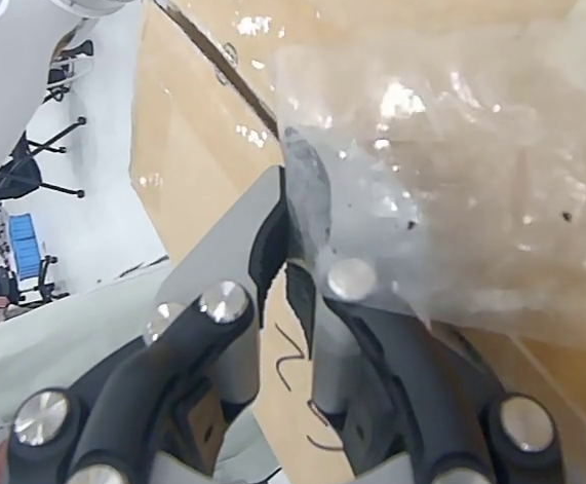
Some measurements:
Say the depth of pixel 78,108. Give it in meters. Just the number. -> 2.997
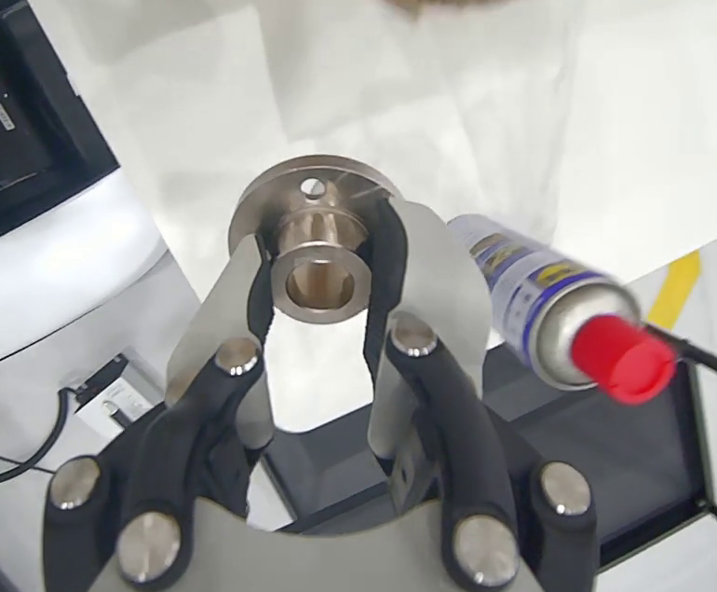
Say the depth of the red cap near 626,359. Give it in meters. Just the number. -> 0.201
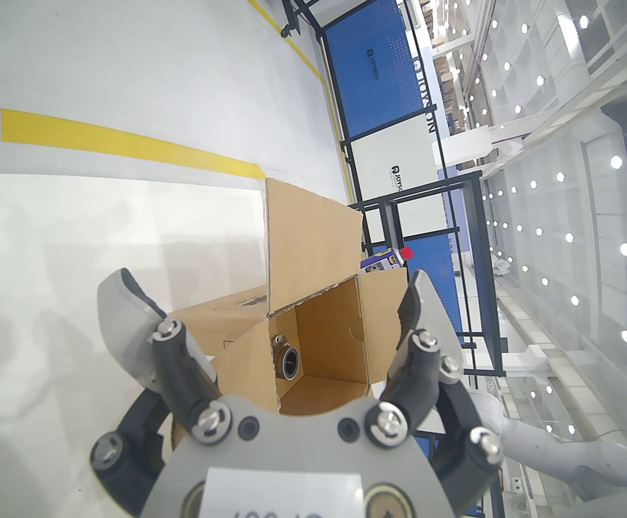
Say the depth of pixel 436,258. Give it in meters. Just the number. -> 2.763
